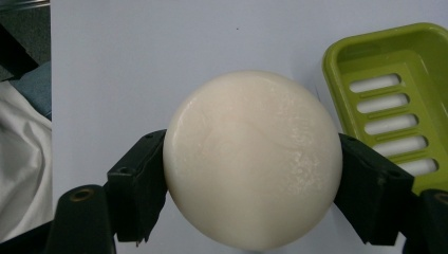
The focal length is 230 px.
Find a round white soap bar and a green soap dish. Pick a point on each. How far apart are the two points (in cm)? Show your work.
Round white soap bar: at (253, 155), depth ≈ 7.1 cm
Green soap dish: at (385, 66), depth ≈ 18.5 cm
Difference across the image ≈ 13.5 cm
Depth difference = 18.5 - 7.1 = 11.4 cm
Distance = √(difference across the image² + depth difference²) = √(13.5² + 11.4²) = 17.7 cm
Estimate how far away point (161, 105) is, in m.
0.19
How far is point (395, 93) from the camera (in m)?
0.18
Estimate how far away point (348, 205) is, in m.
0.08
